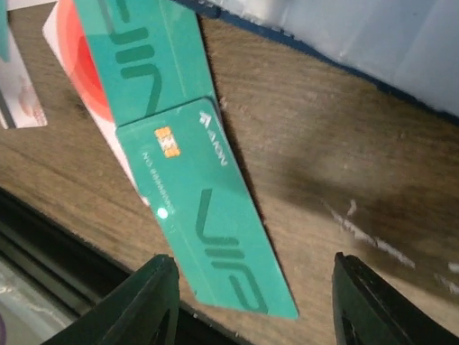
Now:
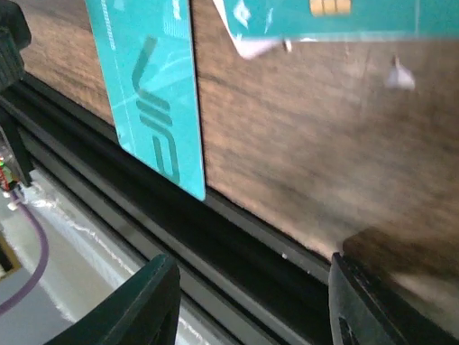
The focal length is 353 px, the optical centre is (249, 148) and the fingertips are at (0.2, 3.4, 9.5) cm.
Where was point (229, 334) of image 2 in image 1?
out of view
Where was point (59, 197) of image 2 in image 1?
[19, 282]
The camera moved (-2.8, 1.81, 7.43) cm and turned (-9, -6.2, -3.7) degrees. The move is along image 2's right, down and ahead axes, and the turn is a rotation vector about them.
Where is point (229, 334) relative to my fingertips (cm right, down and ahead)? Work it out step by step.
Same point in image 1: out of view, so can't triangulate
Depth ≈ 17.0 cm
Right of the camera = (x - centre x) · depth / focal length = (229 - 249) · 17.0 / 353 = -1.0 cm
Down from the camera = (y - centre y) · depth / focal length = (334 - 148) · 17.0 / 353 = 9.0 cm
Offset = (right, down, depth) - fingertips = (-1.0, 9.0, 17.0) - (0.2, 3.4, 9.5) = (-1.2, 5.6, 7.5) cm
Between the fingers? no
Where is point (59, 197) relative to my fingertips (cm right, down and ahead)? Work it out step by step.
Same point in image 1: (19, 282)
Lens distortion: small, but there's too little parallax to triangulate reliably
Depth ≈ 26.8 cm
Right of the camera ≈ -14.6 cm
Down from the camera ≈ 3.7 cm
Offset = (right, down, depth) - fingertips = (-14.6, 3.7, 26.8) - (0.2, 3.4, 9.5) = (-14.8, 0.3, 17.3) cm
Between the fingers? no
